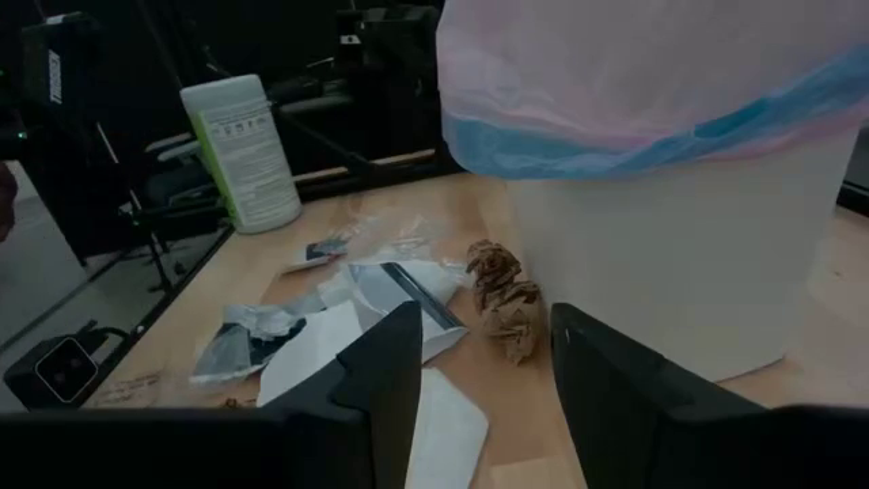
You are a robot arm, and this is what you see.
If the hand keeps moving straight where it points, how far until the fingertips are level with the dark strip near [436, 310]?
24.4 centimeters

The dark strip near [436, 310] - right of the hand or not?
No

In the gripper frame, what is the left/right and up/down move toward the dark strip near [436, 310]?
Left: 1.7 centimeters, down: 13.2 centimeters

